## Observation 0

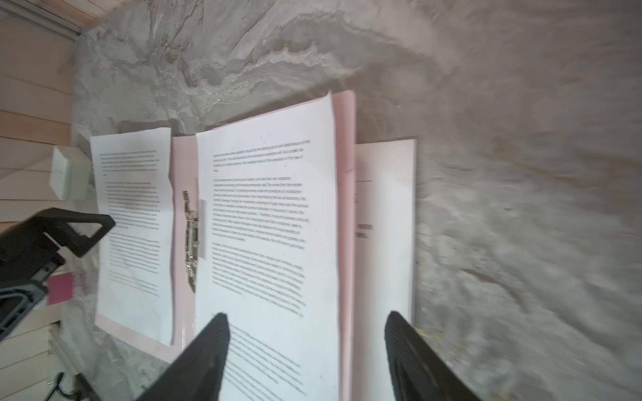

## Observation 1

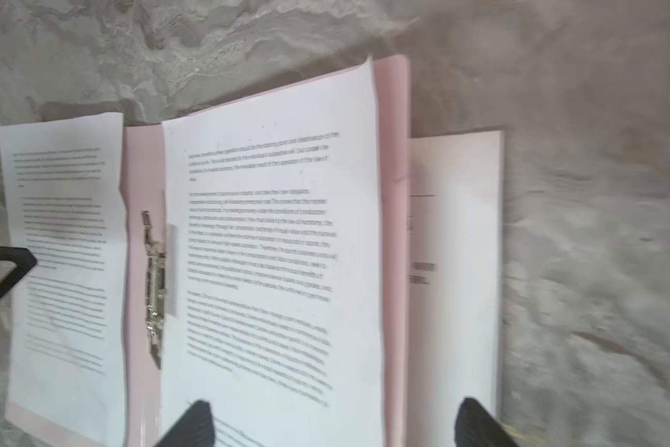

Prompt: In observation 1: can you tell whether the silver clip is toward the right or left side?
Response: left

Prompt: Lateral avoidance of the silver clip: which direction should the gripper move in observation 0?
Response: right

